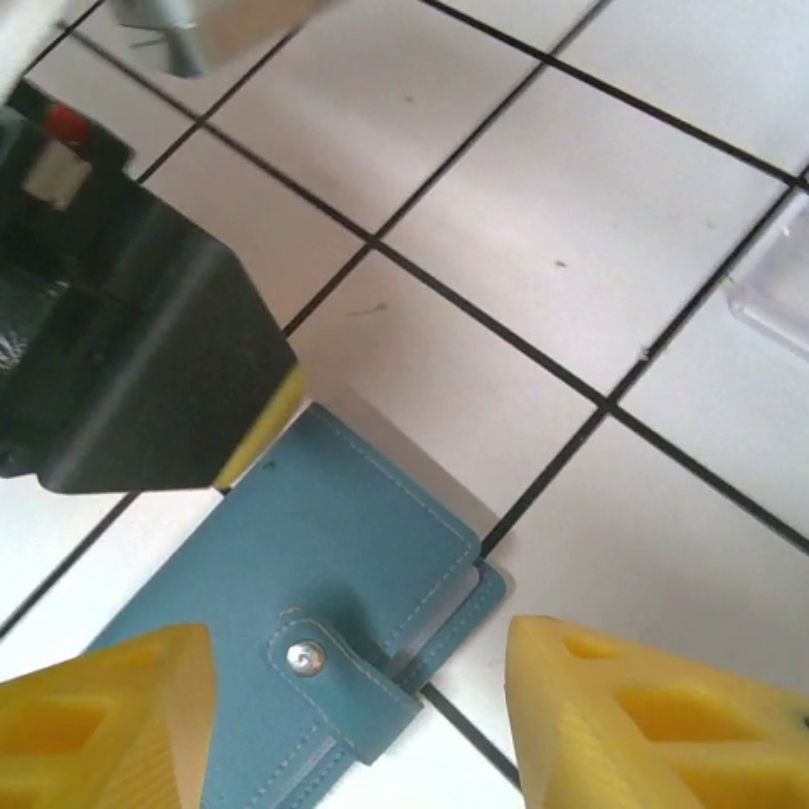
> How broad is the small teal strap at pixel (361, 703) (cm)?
1.7 cm
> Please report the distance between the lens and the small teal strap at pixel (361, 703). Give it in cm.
Roughly 17.1 cm.
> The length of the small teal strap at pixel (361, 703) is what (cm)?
Around 4.0 cm long.
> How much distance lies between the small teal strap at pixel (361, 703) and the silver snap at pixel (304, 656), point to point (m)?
Estimated: 0.019 m.
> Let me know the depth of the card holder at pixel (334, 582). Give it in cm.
It's 18.4 cm away.
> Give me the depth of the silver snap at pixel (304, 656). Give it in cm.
Roughly 17.7 cm from the viewpoint.
